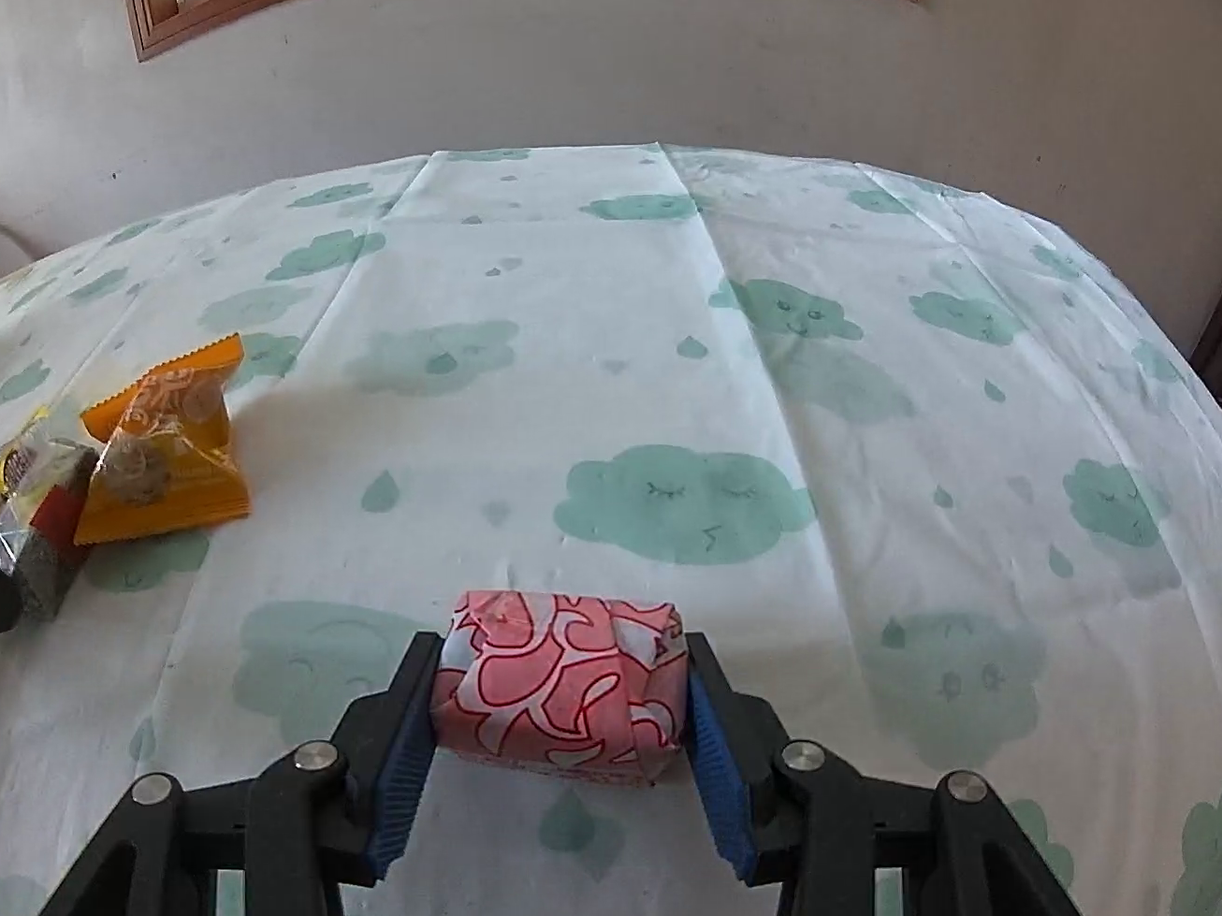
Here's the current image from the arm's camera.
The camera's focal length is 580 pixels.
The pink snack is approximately 4.6 centimeters in width.
